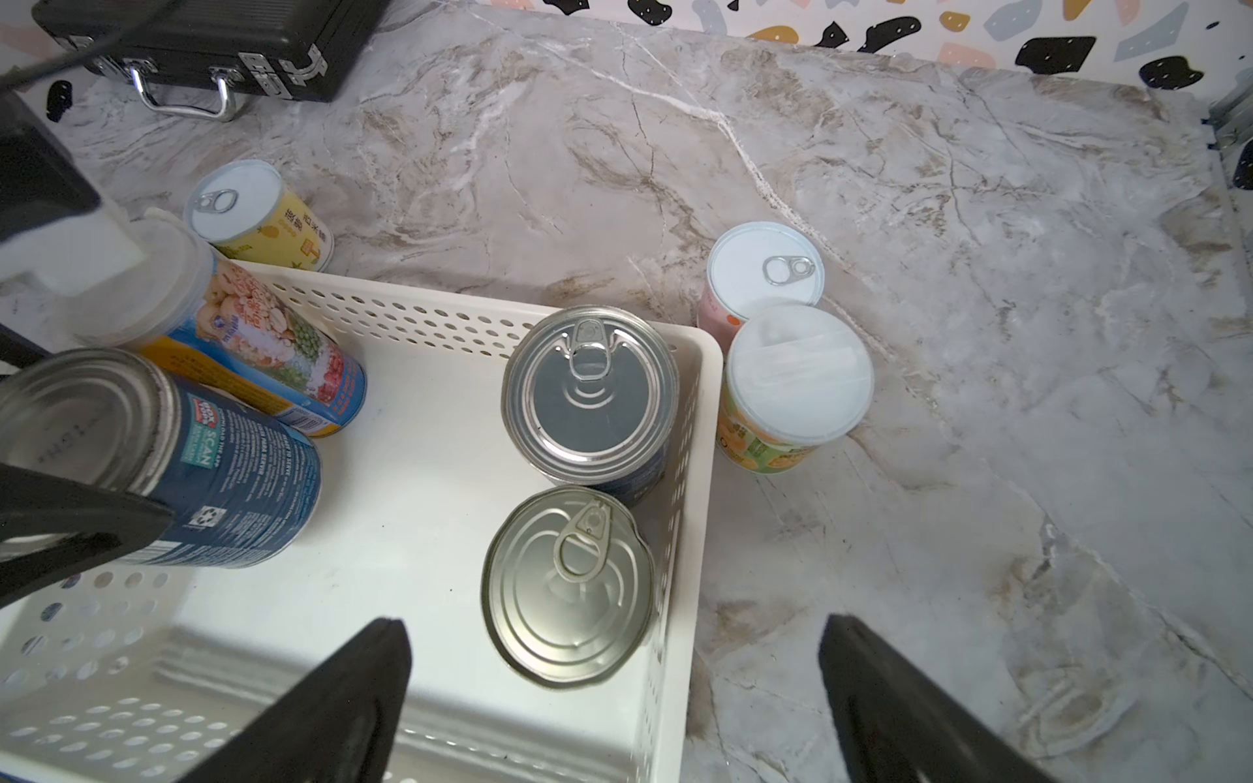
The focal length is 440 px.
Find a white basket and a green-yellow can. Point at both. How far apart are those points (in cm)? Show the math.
White basket: at (706, 406), depth ≈ 23.1 cm
Green-yellow can: at (794, 386), depth ≈ 23.2 cm
Gap across the image ≈ 4.8 cm
Depth gap = 23.2 - 23.1 = 0.1 cm
Distance = sqrt(gap across the image^2 + depth gap^2) = sqrt(4.8^2 + 0.1^2) = 4.8 cm
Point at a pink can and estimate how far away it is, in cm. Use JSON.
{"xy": [765, 278], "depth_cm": 28.6}
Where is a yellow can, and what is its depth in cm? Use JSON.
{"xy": [262, 213], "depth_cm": 32.8}
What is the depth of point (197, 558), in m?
0.216
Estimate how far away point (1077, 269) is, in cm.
34.3
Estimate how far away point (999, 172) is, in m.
0.379
